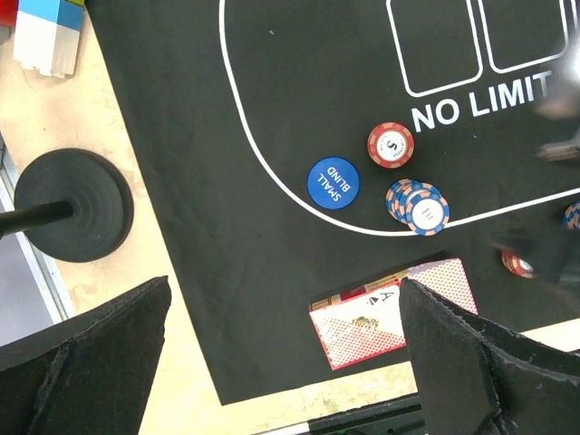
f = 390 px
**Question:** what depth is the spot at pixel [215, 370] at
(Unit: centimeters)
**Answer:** Around 41.1 cm

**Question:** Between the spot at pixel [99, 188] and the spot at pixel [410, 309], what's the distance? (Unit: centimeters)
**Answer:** Around 32.7 cm

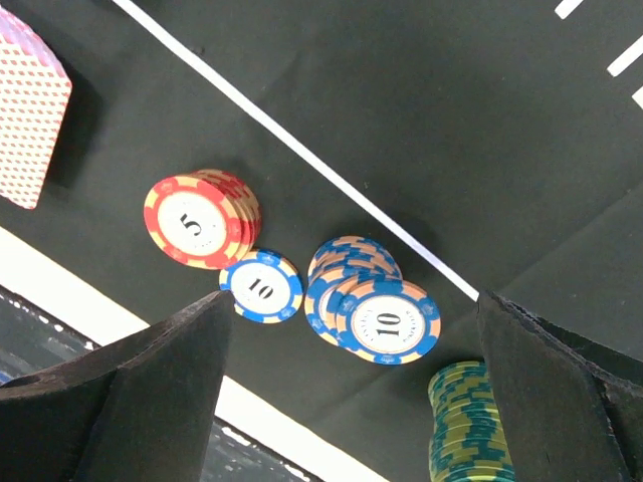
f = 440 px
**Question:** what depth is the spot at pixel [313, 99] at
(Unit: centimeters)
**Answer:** Around 16.4 cm

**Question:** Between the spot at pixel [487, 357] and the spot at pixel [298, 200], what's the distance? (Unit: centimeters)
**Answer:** Around 9.7 cm

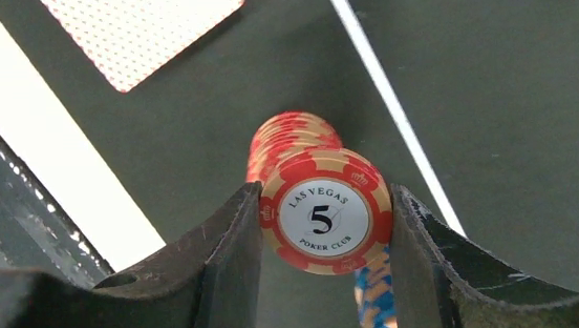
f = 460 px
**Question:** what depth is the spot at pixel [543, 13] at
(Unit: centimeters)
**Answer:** Around 16.4 cm

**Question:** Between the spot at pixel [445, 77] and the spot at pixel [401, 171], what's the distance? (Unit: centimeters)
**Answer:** Around 4.6 cm

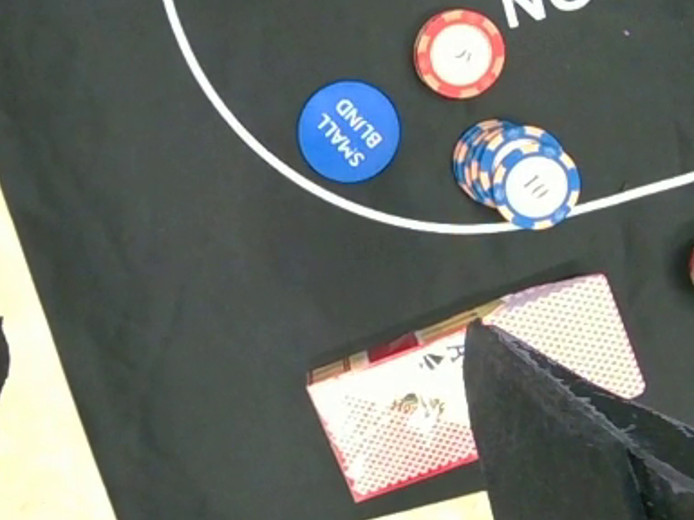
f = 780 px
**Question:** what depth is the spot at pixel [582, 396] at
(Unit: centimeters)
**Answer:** Around 11.0 cm

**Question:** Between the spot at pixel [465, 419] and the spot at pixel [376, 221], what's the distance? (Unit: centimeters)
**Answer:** Around 10.5 cm

